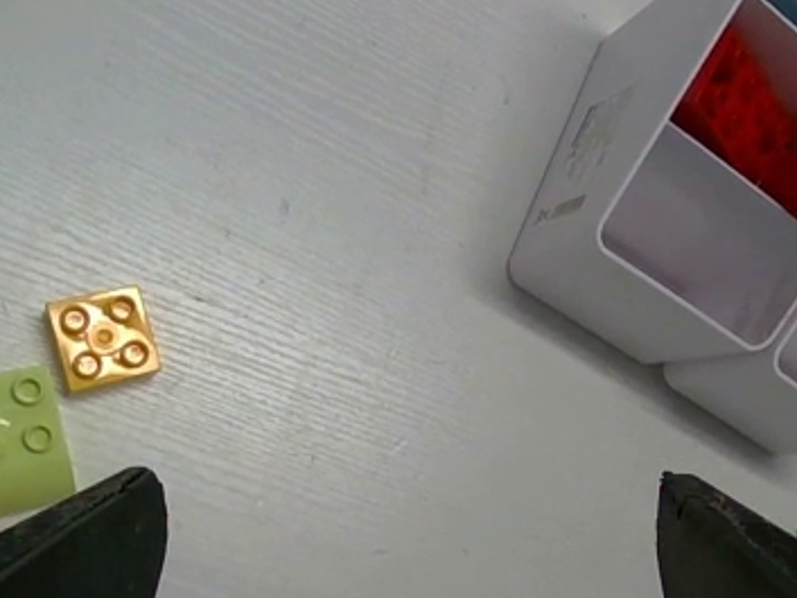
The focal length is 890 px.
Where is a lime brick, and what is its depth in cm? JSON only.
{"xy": [7, 411], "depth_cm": 28.8}
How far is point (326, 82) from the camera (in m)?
0.369
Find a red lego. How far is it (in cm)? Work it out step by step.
Location: (730, 111)
Opposite edges: (711, 148), (766, 76)
Apparent size = √((766 − 711)² + (148 − 76)²) = 91 px
Actual size ≈ 3.5 cm
Depth = focal length × actual size / apparent size = 890 × 3.5 / 91 = 34.2 cm
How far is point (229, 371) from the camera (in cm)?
34.2
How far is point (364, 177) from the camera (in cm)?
37.3
